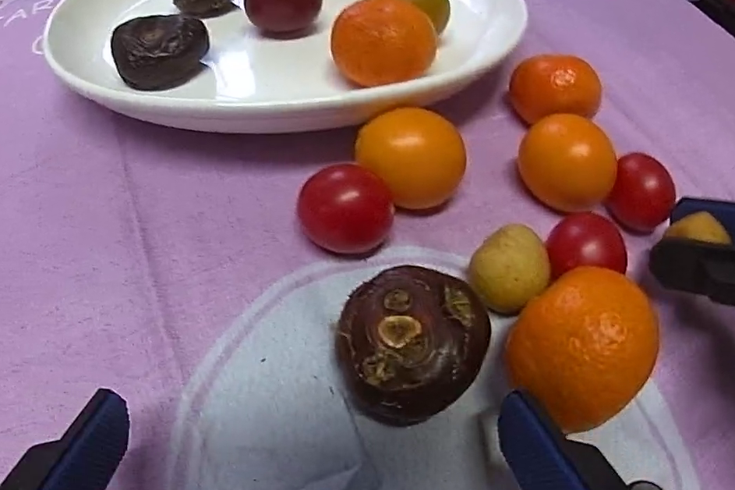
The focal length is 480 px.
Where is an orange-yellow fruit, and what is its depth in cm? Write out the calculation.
Position in the image: (411, 158)
Endpoints: (378, 114), (453, 196)
Size in the image = sqrt((453 - 378)**2 + (196 - 114)**2) = 111 px
Physical size ~ 3.8 cm
Depth = focal length * physical size / size in the image = 480 * 3.8 / 111 = 16.4 cm
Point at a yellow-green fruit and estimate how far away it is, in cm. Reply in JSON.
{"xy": [697, 228], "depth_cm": 12.2}
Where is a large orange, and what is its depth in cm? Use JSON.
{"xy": [582, 349], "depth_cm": 9.7}
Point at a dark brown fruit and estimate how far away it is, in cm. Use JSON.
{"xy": [413, 342], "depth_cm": 11.8}
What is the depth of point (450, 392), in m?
0.115
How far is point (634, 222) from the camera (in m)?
0.155
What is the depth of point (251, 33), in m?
0.230
